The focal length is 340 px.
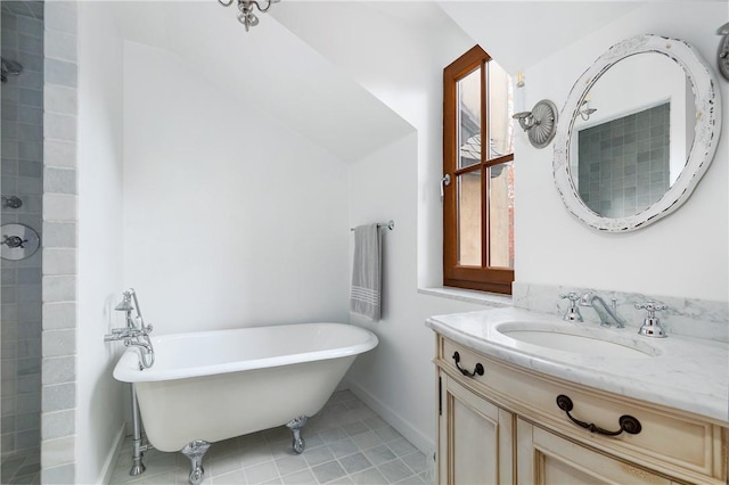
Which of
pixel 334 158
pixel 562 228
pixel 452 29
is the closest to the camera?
pixel 562 228

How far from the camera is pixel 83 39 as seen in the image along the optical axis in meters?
1.39

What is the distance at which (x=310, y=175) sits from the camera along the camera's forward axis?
2756 mm

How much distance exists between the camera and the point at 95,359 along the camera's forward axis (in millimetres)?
1569

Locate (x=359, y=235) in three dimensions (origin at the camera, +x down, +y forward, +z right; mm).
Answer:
(-56, 2578, -39)

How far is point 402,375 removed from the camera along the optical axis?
84.7 inches

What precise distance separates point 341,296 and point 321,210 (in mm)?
741

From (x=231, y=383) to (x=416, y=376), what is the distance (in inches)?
40.4

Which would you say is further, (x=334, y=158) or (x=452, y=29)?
(x=334, y=158)

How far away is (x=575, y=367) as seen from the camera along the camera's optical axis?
69 centimetres

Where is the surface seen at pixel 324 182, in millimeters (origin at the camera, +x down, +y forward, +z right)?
(-494, 2801, -334)

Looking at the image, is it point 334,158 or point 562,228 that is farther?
point 334,158

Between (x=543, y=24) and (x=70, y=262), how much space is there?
79.3 inches

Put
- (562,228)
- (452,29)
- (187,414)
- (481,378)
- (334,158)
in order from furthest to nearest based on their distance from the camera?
(334,158) > (452,29) > (187,414) > (562,228) > (481,378)

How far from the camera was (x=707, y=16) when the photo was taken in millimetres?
931

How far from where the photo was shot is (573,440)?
28.0 inches

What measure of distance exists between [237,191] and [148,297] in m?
0.93

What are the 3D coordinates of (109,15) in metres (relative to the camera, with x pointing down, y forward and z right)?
(-1.25, 1.87, -1.40)

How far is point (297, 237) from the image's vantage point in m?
2.71

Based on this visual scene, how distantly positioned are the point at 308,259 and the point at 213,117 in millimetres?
1254

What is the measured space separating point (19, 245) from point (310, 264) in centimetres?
166

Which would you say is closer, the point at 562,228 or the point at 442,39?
the point at 562,228

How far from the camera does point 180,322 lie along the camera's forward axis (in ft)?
7.68
